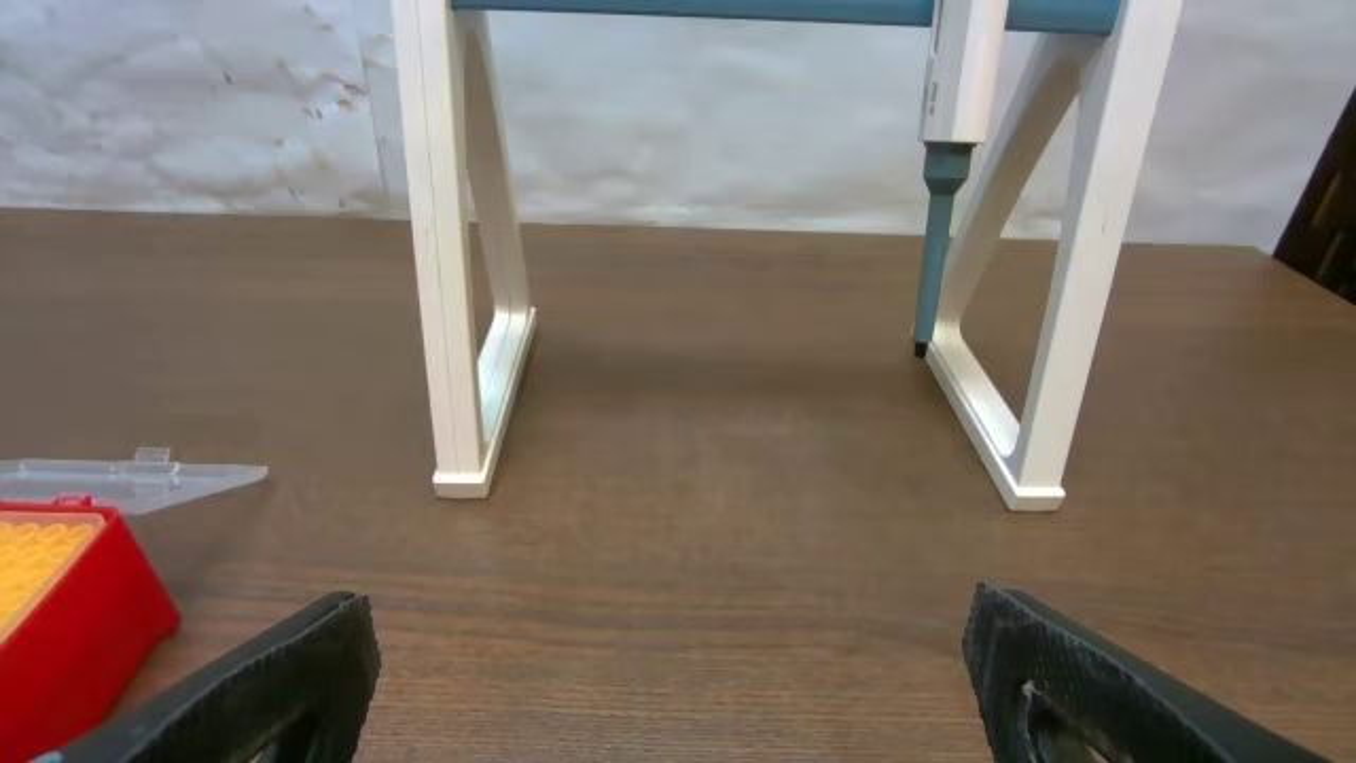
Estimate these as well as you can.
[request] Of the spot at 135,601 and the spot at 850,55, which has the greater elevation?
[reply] spot at 850,55
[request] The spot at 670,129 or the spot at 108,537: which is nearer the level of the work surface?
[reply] spot at 108,537
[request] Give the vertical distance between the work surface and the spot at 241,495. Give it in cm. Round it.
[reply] 0
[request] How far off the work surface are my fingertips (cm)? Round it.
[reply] 17
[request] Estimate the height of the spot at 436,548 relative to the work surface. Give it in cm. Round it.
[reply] 0
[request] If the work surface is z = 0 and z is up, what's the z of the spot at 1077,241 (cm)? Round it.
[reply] 13
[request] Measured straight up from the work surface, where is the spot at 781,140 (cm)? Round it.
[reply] 8
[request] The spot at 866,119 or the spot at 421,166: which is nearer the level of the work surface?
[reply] spot at 866,119
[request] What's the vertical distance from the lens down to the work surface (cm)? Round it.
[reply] 25
